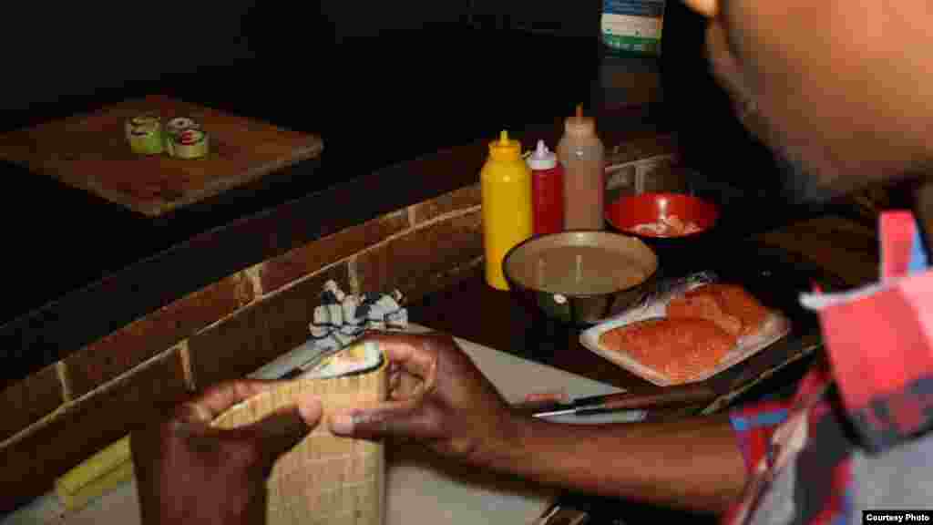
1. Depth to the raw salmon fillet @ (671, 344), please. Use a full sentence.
The range from the camera to the raw salmon fillet @ (671, 344) is 6.5 feet.
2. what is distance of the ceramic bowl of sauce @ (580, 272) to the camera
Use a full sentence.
The distance between the lens and the ceramic bowl of sauce @ (580, 272) is 6.9 feet.
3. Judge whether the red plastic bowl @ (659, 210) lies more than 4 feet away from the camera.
Yep
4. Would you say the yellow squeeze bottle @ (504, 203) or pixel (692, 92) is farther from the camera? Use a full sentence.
Between the yellow squeeze bottle @ (504, 203) and pixel (692, 92), the more distant from the lens is pixel (692, 92).
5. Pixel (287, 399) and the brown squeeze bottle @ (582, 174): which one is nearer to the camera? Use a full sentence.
In this photo, of pixel (287, 399) and the brown squeeze bottle @ (582, 174), the one closer to the camera is pixel (287, 399).
